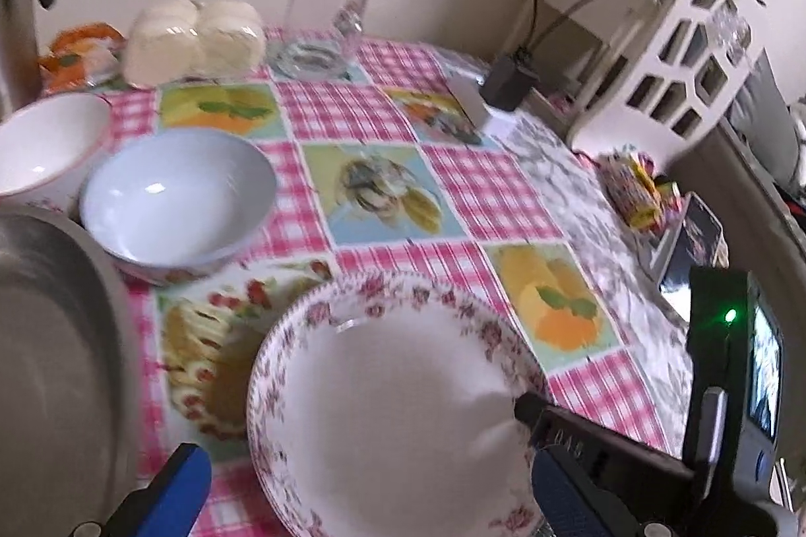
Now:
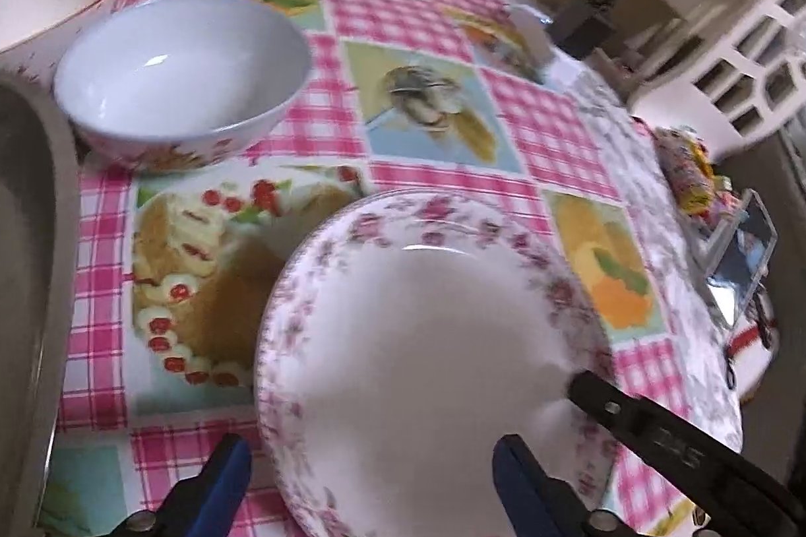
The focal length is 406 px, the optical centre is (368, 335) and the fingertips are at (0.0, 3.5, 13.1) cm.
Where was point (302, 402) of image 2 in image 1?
[286, 449]
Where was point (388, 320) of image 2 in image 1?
[346, 381]
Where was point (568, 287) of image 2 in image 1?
[496, 327]
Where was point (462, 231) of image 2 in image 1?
[398, 300]
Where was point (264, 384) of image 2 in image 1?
[255, 438]
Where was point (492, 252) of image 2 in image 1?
[426, 311]
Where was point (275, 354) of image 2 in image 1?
[260, 416]
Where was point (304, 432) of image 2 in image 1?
[290, 470]
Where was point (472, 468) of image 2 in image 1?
[431, 485]
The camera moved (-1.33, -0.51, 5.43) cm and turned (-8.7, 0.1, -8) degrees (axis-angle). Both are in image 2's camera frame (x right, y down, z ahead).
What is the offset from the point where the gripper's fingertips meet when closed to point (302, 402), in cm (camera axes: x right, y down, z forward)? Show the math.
Match in image 1: (286, 449)
Lens distortion: small
Corrected for the turn = (286, 449) rotated by (8.7, -0.1, 8) degrees = (277, 373)
Disparity in y = 373 − 402 = -29 px
Pixels from centre = 373 − 335 = 38 px
Depth = (focal length × move down − pixels from centre × move ahead) / disparity = (406 × (-0.51) − 38 × 5.43) / (-29) = (-207.06 − 206.34) / (-29) = -413.4 / (-29) = 14.3 cm
Right of the camera = (x − centre x) × depth / focal length = (302 − 368) × 14.3 / 406 = -2.3 cm
Down from the camera = (y − centre y) × depth / focal length = (402 − 335) × 14.3 / 406 = 2.4 cm
Offset = (right, down, depth) − fingertips = (-2.3, 2.4, 14.3) − (0.0, 3.5, 13.1) = (-2.3, -1.1, 1.2) cm
Would closing now pinch that exact spot? maybe
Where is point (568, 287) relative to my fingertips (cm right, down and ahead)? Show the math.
Match in image 1: (496, 327)
Lens distortion: too large to triangulate
Depth ≈ 19.6 cm
Right of the camera ≈ 10.6 cm
Down from the camera ≈ -2.5 cm
Offset = (right, down, depth) − fingertips = (10.6, -2.5, 19.6) − (0.0, 3.5, 13.1) = (10.6, -6.0, 6.5) cm
Would closing now pinch that exact spot? no
